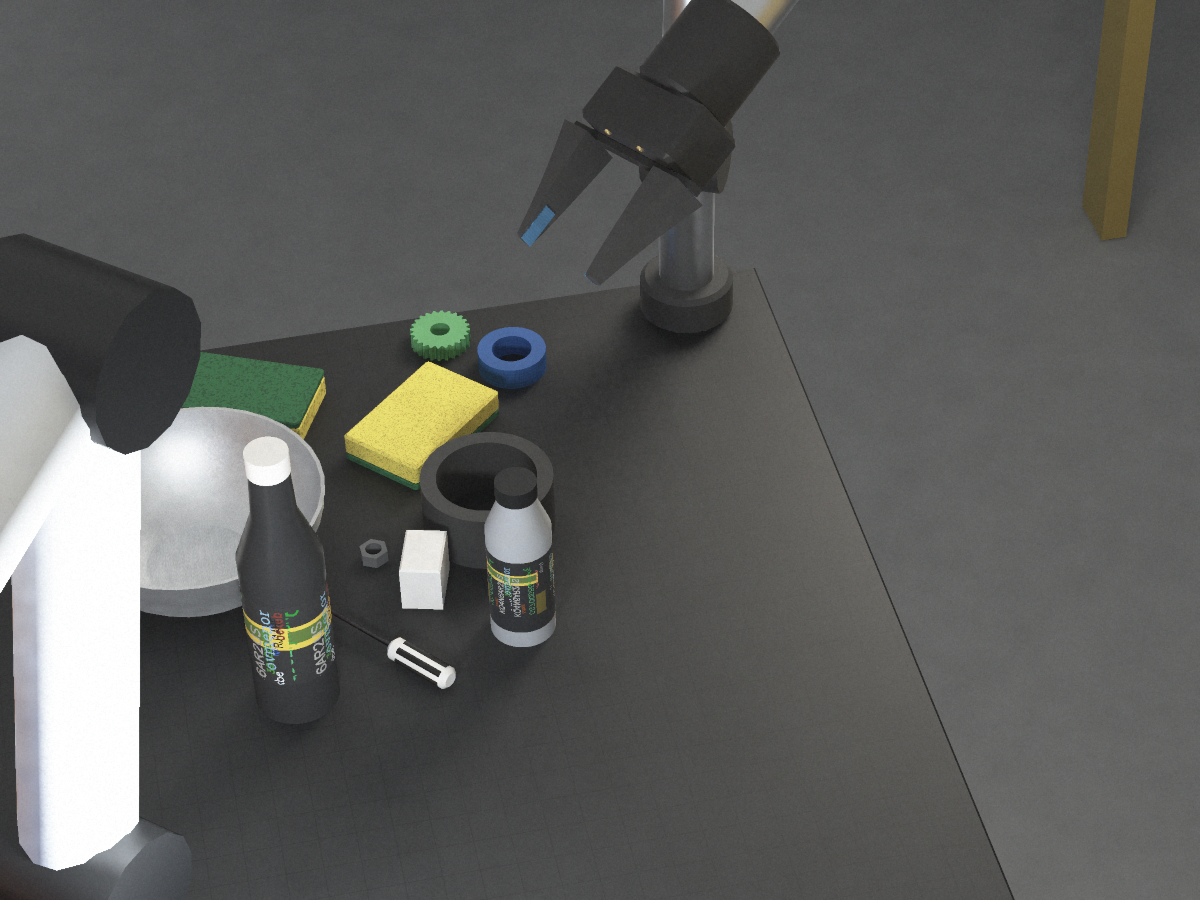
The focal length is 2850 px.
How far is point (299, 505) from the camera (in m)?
2.14
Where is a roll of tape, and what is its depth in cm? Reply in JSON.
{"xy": [512, 369], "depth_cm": 226.8}
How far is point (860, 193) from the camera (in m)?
4.02
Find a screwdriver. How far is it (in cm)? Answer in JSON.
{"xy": [412, 658], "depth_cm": 203.5}
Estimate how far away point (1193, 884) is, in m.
3.07
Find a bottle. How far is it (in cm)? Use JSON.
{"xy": [519, 561], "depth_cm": 200.7}
